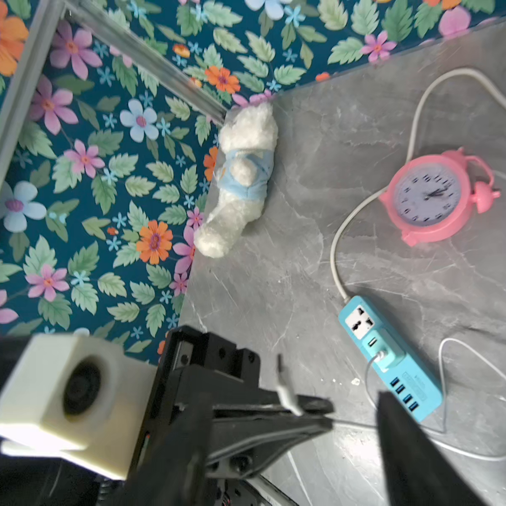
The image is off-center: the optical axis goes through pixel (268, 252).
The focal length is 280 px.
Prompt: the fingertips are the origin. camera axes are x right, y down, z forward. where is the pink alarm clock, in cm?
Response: [18.7, -10.9, 27.7]

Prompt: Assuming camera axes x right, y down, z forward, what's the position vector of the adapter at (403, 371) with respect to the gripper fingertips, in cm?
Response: [14.6, 9.5, 25.9]

